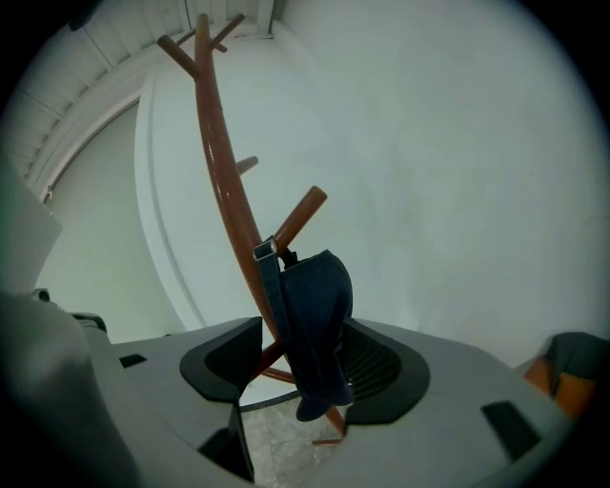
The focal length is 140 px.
What depth does the camera see the brown coat stand @ (227, 205) at?

13.9cm

What is the distance between the camera and the point at (428, 210)?

40.0cm

Find the distance between the point at (399, 205) and the brown coat stand @ (227, 205).

55.3cm

dist the point at (428, 210) to the point at (183, 213)?

94.6cm

which is deeper the point at (408, 158) or the point at (402, 276)

the point at (402, 276)

Estimate the camera's range to the point at (399, 205).

46.7cm

